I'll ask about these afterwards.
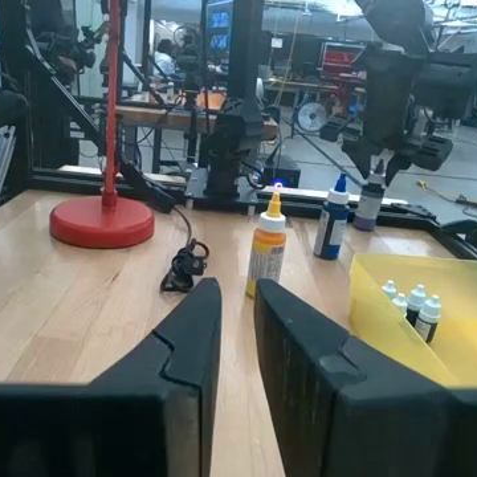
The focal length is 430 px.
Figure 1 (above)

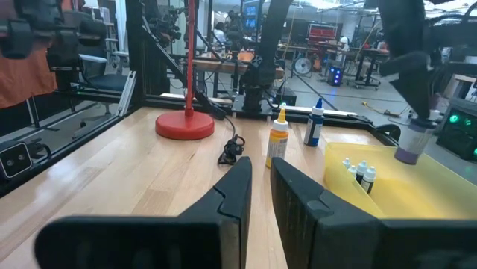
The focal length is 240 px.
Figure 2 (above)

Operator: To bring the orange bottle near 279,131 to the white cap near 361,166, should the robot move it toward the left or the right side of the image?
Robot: right
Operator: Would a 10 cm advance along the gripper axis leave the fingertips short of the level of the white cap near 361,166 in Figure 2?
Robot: yes
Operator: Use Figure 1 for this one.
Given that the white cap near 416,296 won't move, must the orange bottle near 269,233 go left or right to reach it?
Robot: right
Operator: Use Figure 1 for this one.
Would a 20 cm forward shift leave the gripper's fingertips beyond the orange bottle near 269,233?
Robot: no
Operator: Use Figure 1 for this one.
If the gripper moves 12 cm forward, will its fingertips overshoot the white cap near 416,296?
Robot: no
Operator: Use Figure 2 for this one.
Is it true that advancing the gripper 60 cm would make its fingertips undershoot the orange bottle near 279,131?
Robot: no
